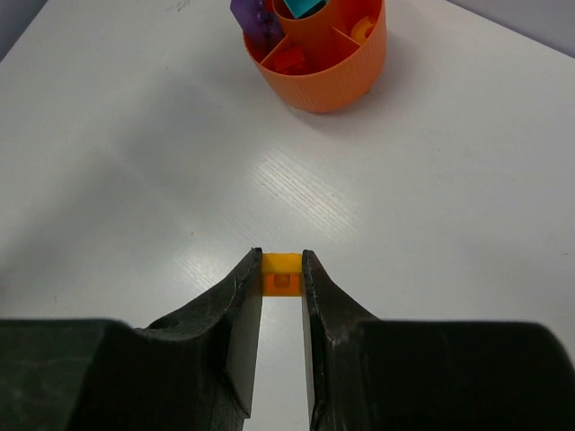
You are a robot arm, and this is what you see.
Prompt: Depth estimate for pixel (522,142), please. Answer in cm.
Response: 37.2 cm, roughly.

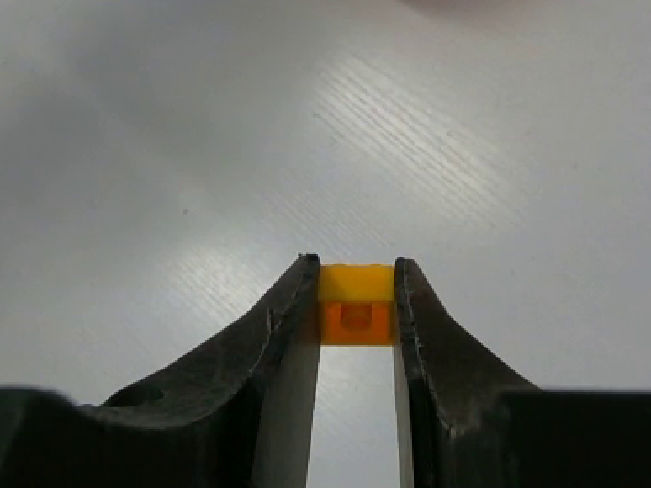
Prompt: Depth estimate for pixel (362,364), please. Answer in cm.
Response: 8.9 cm, roughly.

